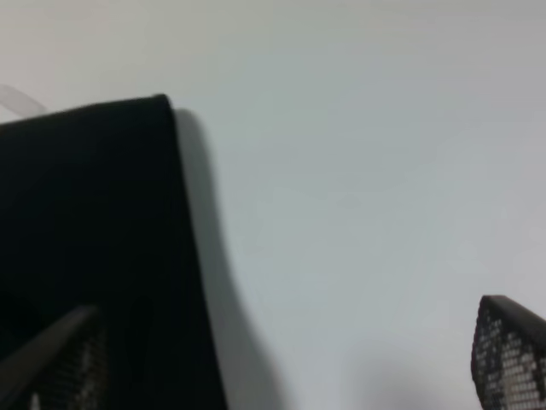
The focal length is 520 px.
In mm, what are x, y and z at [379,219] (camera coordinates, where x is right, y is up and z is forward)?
(59, -8, 294)

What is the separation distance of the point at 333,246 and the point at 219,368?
0.089 meters

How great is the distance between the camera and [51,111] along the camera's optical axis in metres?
0.298

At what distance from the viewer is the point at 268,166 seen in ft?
0.980

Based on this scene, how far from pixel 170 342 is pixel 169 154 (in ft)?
0.335

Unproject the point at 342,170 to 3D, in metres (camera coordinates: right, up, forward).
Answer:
(0.039, 0.020, 0.301)

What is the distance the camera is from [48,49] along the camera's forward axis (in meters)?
0.310

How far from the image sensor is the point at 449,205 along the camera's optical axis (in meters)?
0.299

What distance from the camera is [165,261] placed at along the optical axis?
10.73 inches

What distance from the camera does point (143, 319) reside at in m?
0.261

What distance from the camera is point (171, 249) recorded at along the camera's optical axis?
276 mm

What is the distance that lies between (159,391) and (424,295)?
5.77 inches

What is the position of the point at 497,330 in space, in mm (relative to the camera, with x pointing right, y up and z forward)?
(48, -27, 113)

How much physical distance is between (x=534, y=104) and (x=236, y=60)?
183 millimetres

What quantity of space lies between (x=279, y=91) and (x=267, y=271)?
108 millimetres

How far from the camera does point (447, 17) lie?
0.333 meters

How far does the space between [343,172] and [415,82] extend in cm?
7.5

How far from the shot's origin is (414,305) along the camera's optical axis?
11.10 inches
